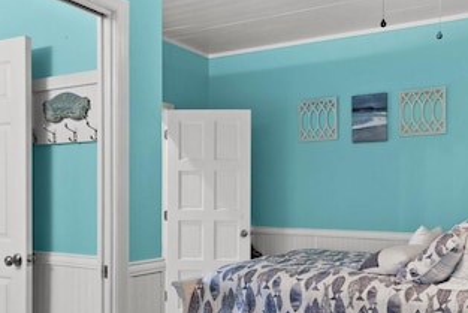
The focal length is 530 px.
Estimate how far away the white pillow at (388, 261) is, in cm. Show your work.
Endpoints: (362, 270), (422, 248)
Real span ≈ 39.8 cm
Apparent span = √((422 - 362)² + (270 - 248)²) = 64 px
Depth = focal length · real span / apparent span = 530 · 39.8 / 64 = 329.6 cm
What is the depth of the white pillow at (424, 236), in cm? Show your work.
Endpoints: (407, 243), (441, 229)
Real span ≈ 25.3 cm
Apparent span = √((441 - 407)² + (243 - 229)²) = 37 px
Depth = focal length · real span / apparent span = 530 · 25.3 / 37 = 362.4 cm
